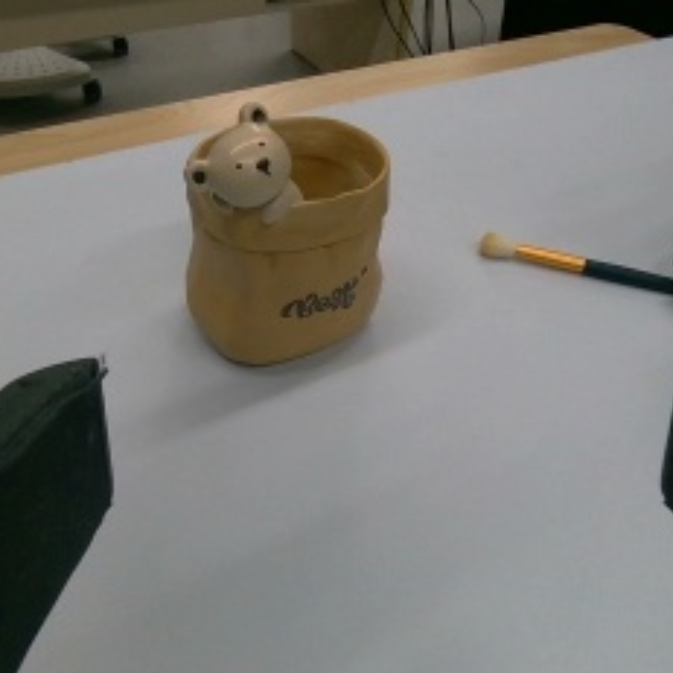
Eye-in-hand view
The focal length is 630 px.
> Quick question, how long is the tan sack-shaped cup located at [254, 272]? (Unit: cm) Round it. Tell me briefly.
Maybe 10 cm.
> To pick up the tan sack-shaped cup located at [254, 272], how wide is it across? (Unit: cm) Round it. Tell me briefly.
Close to 7 cm.
